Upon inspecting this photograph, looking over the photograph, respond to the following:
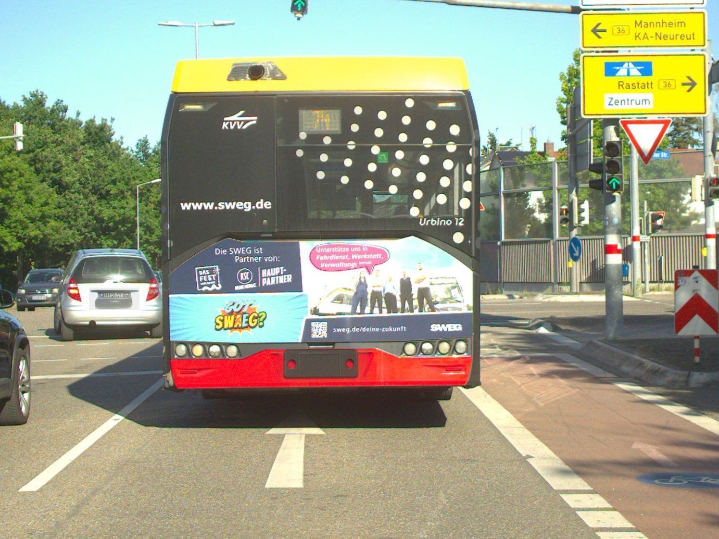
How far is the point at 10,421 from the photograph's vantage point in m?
14.0

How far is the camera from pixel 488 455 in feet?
40.0

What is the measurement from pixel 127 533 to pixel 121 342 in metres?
18.9

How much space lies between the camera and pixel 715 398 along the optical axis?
54.7 feet

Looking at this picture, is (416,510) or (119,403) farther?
(119,403)

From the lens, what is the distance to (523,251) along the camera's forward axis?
6913cm

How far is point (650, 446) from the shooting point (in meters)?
12.7

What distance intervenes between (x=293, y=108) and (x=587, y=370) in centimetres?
826

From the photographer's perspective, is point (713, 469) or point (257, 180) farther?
point (257, 180)

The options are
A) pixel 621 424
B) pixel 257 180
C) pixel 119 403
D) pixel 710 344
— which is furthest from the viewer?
pixel 710 344

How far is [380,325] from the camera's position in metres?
12.7

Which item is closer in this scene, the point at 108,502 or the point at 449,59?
the point at 108,502

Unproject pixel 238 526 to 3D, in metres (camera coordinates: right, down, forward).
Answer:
(-0.67, 1.41, 9.13)

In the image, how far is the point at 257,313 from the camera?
12.8 metres

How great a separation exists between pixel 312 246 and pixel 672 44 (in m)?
14.6

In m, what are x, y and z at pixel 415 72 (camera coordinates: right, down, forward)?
(0.44, -1.52, 12.81)

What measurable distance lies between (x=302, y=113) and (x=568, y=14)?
14.0 metres

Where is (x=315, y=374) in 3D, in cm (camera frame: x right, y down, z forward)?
(-35, 82, 1293)

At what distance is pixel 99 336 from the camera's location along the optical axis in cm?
2901

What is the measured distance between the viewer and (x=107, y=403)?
16.3 meters

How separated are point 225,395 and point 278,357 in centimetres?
126

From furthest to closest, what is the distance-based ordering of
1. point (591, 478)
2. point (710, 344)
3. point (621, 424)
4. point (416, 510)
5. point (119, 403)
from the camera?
point (710, 344) → point (119, 403) → point (621, 424) → point (591, 478) → point (416, 510)

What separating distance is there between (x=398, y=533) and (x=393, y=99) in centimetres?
471
